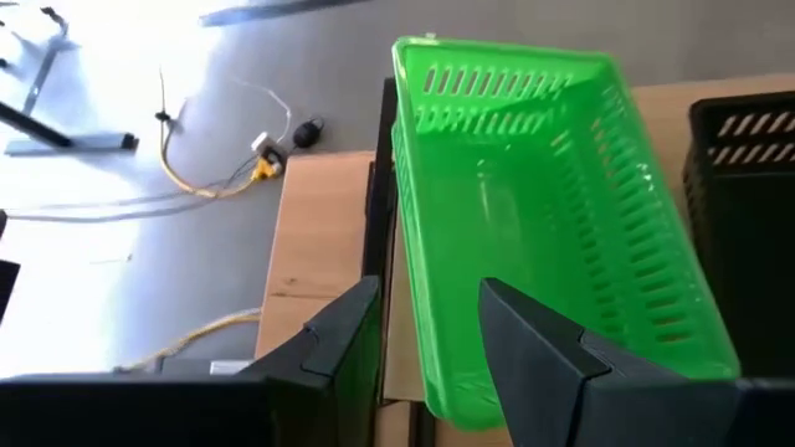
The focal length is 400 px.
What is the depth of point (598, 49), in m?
1.41
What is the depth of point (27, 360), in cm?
151.4
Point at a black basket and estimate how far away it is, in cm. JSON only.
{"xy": [740, 157], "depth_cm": 21.4}
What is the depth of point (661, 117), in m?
0.25
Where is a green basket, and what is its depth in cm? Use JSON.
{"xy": [537, 204], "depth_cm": 23.7}
